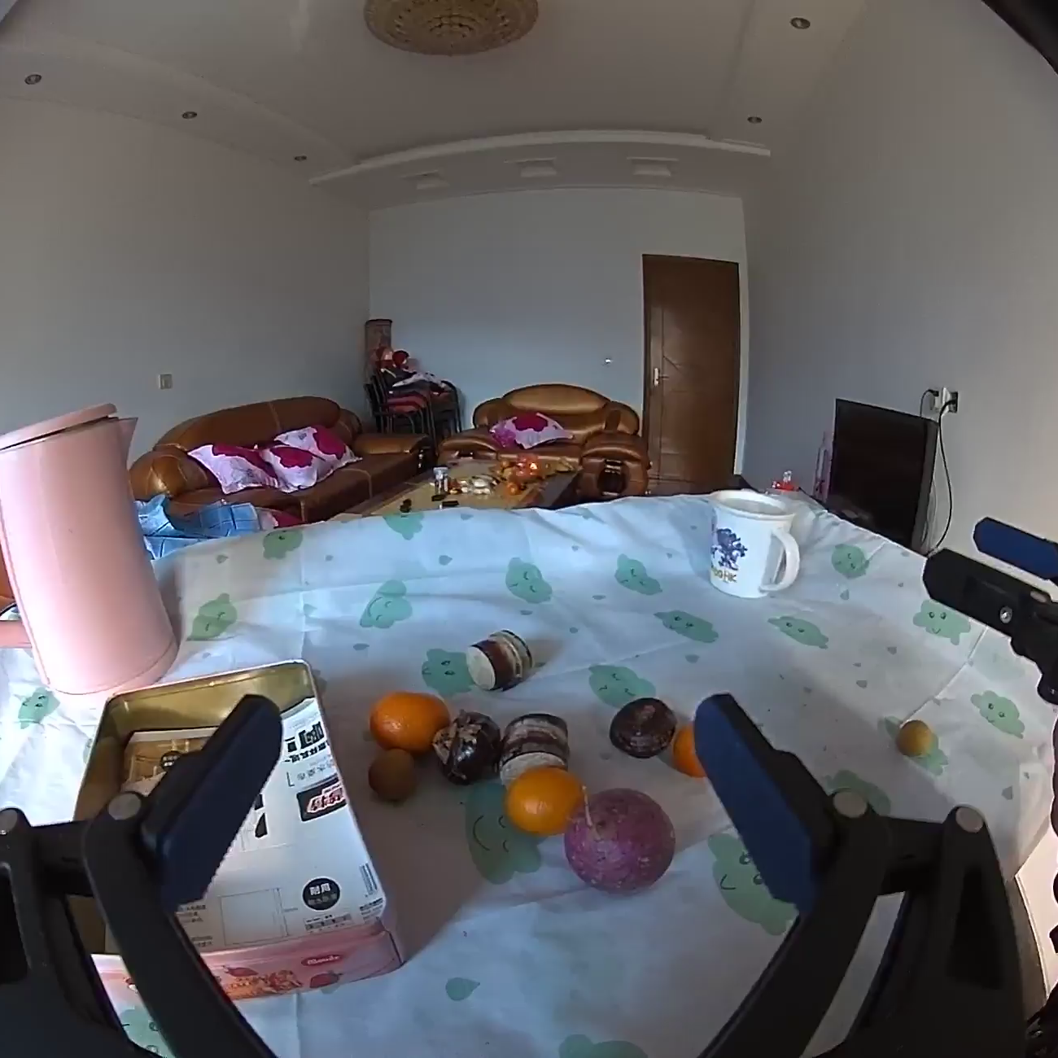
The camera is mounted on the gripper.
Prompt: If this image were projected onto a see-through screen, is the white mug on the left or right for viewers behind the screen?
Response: Left.

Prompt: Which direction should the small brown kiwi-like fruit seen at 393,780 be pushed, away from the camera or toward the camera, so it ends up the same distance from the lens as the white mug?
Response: Away from the camera.

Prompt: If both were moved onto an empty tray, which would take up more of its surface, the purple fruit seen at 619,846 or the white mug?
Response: The white mug.

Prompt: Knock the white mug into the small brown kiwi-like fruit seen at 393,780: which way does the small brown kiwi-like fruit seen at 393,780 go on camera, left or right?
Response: Left.

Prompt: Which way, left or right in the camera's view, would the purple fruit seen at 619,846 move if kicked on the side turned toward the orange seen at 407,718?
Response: Right.

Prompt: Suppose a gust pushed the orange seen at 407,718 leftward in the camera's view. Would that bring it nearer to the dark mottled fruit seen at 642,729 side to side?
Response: No.

